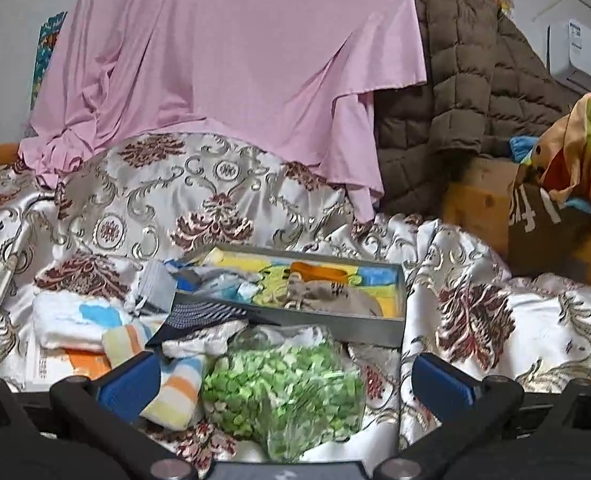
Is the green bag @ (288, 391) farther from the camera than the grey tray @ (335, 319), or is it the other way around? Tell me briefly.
My answer is the grey tray.
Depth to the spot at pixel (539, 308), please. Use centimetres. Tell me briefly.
38 cm, roughly.
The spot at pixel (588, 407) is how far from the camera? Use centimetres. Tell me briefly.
Roughly 7 cm from the viewpoint.
